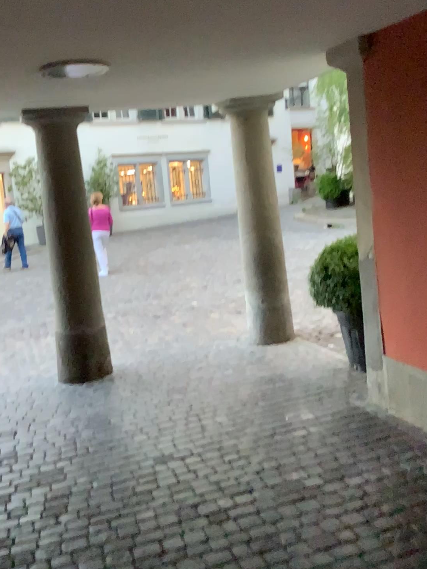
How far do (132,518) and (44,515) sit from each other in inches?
16.9

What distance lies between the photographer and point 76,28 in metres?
2.54

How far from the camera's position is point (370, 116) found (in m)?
3.41

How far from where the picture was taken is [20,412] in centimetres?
443

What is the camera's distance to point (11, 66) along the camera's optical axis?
10.3 feet

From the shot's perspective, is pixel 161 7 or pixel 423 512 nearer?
pixel 161 7

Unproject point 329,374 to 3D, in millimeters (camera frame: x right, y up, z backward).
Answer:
(843, -655, -4592)

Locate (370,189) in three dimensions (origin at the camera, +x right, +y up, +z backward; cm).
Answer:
(89, 54, -354)

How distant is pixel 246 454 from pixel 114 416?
46.7 inches

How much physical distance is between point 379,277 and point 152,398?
1837 millimetres

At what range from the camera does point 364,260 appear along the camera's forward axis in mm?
3823

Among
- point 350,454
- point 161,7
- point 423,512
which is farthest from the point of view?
point 350,454

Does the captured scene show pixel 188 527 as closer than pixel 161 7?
No

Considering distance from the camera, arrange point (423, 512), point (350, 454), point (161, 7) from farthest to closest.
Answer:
point (350, 454), point (423, 512), point (161, 7)

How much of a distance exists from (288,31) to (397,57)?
596mm

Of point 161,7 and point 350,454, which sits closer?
point 161,7

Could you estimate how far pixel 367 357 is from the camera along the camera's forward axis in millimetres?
3926

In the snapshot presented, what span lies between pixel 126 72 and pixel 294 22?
1195mm

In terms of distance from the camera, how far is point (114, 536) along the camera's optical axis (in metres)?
2.67

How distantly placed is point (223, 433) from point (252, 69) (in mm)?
2304

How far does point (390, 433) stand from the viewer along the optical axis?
11.3 feet

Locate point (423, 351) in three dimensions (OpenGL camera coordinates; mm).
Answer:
(1119, -354, -3364)

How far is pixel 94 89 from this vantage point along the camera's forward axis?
4040 mm
